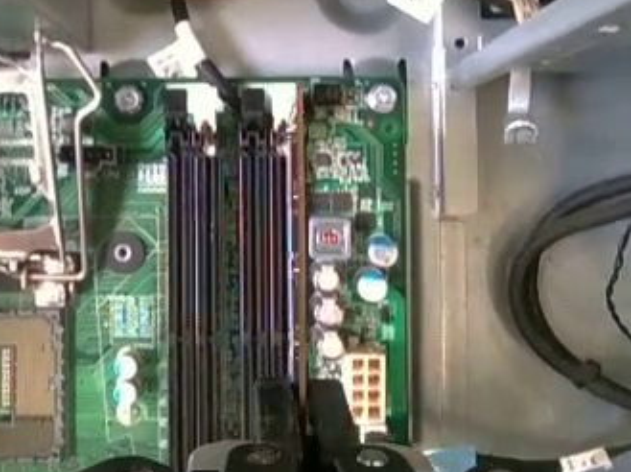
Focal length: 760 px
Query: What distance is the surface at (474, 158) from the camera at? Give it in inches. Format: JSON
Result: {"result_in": 8.8}
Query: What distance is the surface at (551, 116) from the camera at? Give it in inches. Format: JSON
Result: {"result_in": 9.2}
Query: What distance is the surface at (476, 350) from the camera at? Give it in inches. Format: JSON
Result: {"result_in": 9.3}
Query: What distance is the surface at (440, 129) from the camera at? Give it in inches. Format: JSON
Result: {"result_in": 8.8}
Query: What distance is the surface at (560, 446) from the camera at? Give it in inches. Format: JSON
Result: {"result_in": 9.5}
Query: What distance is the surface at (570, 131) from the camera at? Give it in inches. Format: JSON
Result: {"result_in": 9.3}
